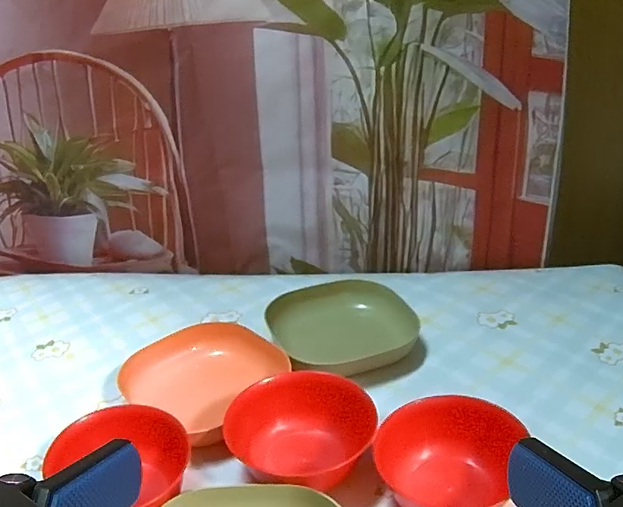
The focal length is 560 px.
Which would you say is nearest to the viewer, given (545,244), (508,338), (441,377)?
(441,377)

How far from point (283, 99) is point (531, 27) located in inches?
13.13

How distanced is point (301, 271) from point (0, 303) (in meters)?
0.446

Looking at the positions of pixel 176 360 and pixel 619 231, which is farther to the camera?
pixel 619 231

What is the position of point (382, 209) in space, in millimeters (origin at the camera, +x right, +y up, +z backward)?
(97, 62, -778)

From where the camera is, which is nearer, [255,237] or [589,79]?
[589,79]

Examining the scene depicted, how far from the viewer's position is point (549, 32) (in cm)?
63.4

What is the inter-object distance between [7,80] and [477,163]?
69.4 centimetres

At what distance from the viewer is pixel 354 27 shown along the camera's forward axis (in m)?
0.673

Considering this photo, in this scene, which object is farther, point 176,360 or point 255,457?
point 176,360

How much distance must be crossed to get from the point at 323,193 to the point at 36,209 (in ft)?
1.529

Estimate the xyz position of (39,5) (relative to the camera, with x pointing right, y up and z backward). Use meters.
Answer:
(-0.387, 0.363, -0.691)

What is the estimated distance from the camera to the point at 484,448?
16.23 inches

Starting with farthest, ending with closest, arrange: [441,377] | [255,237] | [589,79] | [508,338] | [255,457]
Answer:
[255,237] → [589,79] → [508,338] → [441,377] → [255,457]

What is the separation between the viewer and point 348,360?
52.8cm

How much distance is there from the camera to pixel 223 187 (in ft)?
2.618

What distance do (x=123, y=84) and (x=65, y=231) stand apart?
10.37 inches

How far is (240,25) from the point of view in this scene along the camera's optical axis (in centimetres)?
68.7

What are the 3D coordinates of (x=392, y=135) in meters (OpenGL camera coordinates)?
(0.106, 0.155, -0.729)

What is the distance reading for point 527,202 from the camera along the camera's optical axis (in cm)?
73.8

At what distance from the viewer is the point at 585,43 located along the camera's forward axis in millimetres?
668

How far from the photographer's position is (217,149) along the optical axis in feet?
2.531

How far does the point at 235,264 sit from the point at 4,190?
409 mm
